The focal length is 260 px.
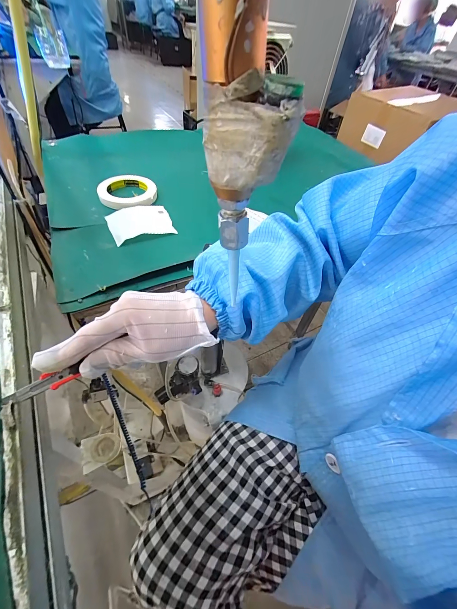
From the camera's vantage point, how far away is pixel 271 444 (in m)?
0.381

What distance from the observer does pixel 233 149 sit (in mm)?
116

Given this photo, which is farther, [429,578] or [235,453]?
[235,453]

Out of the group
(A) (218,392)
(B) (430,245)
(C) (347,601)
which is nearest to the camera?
(B) (430,245)

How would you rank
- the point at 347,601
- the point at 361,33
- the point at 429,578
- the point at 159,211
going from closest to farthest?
the point at 429,578
the point at 347,601
the point at 159,211
the point at 361,33

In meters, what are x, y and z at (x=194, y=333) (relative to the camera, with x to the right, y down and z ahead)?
(-0.030, 0.026, 0.231)

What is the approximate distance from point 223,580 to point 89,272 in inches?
16.74

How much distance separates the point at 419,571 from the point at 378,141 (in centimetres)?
155.8

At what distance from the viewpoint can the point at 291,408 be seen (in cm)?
39.5

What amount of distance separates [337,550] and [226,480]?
0.150m

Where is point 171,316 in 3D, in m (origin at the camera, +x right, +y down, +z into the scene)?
(-0.049, 0.011, 0.225)

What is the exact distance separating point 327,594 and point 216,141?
52.3 centimetres

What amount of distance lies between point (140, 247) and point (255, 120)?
0.352m

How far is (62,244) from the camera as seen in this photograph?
0.408 meters

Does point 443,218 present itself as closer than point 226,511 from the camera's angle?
Yes

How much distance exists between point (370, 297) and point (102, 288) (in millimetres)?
324

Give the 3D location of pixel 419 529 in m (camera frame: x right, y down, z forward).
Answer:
(0.126, 0.149, 0.172)

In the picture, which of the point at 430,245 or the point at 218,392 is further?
the point at 218,392

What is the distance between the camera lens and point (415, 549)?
167 mm

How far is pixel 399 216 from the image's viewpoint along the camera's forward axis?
19.3cm

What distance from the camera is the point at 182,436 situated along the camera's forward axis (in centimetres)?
81.8

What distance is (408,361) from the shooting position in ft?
0.651

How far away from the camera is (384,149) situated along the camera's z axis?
1256 millimetres
